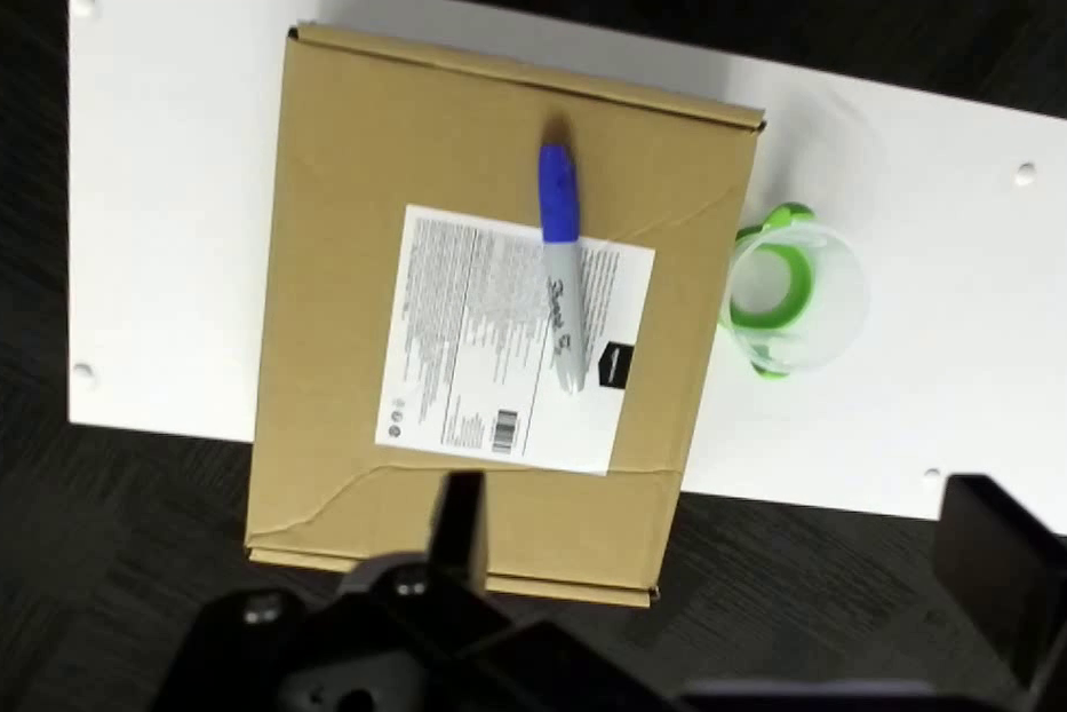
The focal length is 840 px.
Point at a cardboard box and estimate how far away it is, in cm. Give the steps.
Position in the image: (335, 321)
Edges: (267, 291), (711, 344)
Apparent span = sqrt((711 - 267)^2 + (344 - 291)^2) = 447 px
True span: about 25.0 cm
Depth = focal length * true span / apparent span = 840 * 25.0 / 447 = 47.0 cm
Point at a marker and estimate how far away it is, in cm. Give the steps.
Position in the image: (563, 271)
Edges: (552, 121), (573, 390)
Apparent span = sqrt((573 - 552)^2 + (390 - 121)^2) = 270 px
True span: about 14.6 cm
Depth = focal length * true span / apparent span = 840 * 14.6 / 270 = 45.4 cm
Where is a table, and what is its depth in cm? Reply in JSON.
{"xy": [1056, 333], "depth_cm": 60.1}
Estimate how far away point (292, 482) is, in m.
0.487
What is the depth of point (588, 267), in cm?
46.9
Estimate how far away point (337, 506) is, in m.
0.496
